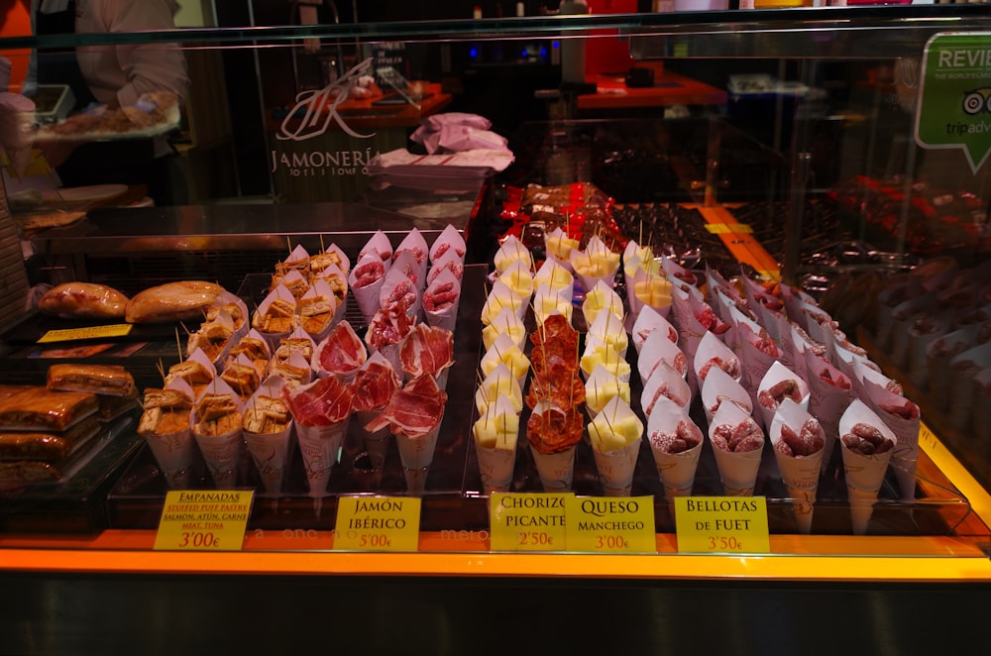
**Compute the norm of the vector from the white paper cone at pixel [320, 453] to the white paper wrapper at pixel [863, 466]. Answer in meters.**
roughly 0.729 m

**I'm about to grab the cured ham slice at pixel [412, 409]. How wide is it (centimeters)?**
roughly 7.2 cm

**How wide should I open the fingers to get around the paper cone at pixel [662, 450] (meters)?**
roughly 0.069 m

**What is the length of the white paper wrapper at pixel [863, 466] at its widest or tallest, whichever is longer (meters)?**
roughly 0.177 m

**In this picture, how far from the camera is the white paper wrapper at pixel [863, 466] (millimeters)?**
roughly 1450 mm

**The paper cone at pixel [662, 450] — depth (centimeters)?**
roughly 146.9 cm

